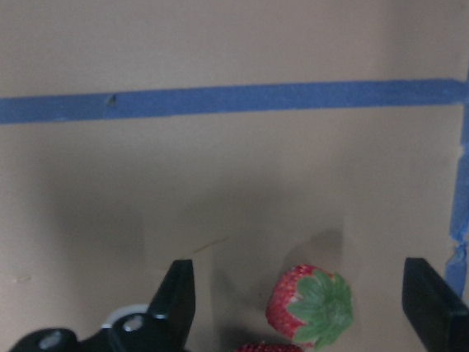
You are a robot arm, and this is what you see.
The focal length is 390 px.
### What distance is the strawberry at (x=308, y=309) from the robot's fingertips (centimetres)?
~2.2 centimeters

